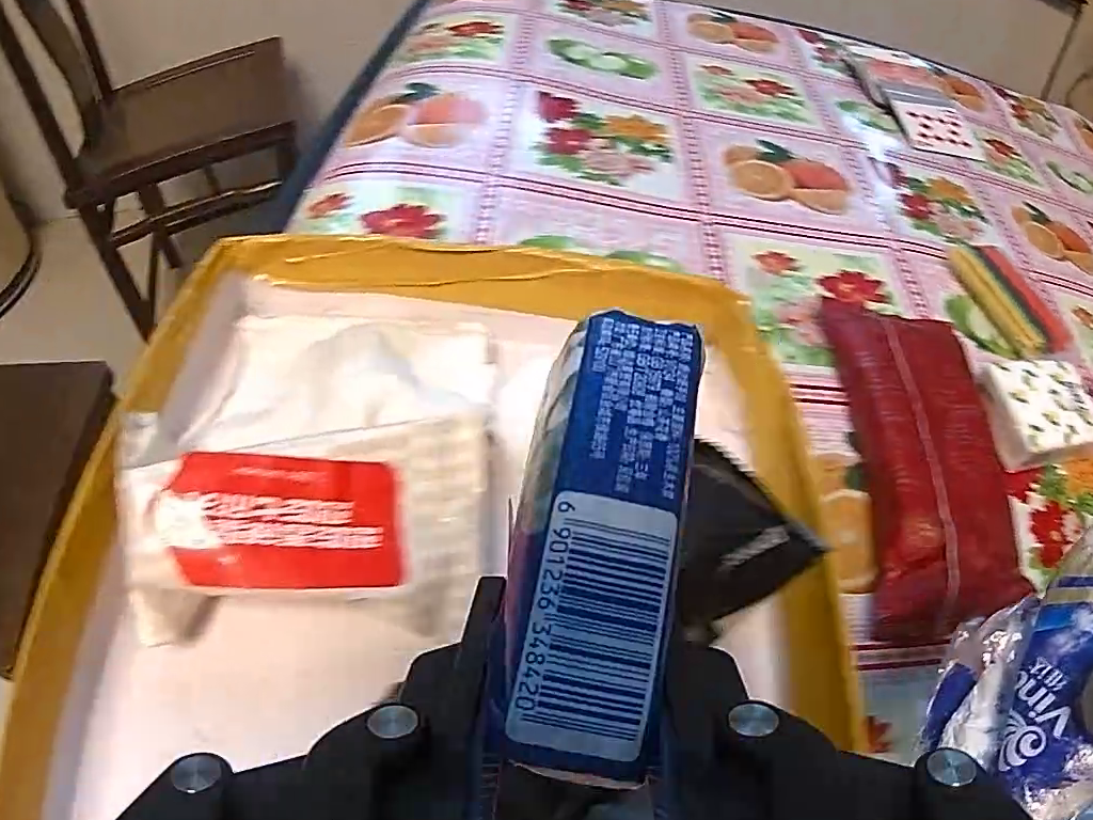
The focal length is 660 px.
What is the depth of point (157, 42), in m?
1.078
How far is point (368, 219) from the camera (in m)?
0.312
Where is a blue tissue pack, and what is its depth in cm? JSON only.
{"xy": [592, 562], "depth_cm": 9.6}
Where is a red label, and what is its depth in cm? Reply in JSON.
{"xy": [237, 518], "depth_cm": 16.9}
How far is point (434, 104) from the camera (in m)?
0.377
